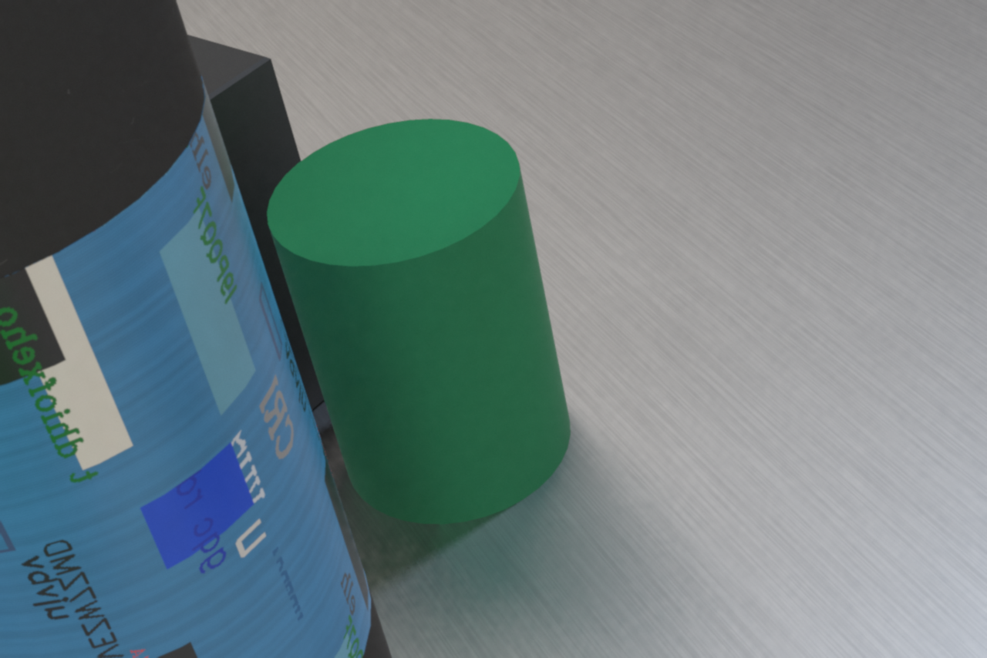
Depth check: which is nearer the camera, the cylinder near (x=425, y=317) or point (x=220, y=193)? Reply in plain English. I'd say point (x=220, y=193).
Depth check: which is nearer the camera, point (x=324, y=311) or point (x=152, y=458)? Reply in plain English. I'd say point (x=152, y=458).
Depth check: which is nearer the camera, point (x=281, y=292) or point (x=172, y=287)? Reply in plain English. I'd say point (x=172, y=287).
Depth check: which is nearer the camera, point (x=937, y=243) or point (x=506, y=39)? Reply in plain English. I'd say point (x=937, y=243).
